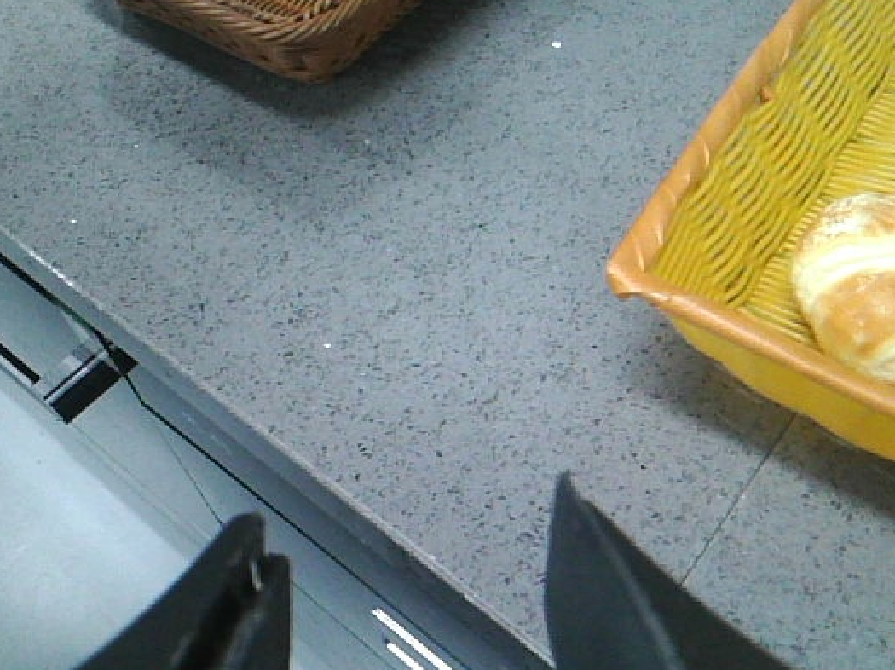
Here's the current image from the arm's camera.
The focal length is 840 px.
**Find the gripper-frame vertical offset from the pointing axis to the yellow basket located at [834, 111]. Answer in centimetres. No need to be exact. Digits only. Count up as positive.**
3

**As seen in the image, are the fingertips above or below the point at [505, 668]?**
above

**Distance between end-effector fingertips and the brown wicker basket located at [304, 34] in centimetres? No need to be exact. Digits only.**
35

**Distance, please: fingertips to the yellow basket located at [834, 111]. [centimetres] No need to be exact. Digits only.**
38

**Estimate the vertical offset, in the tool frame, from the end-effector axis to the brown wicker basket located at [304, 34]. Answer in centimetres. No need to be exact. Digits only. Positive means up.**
7

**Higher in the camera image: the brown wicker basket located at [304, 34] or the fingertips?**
the brown wicker basket located at [304, 34]

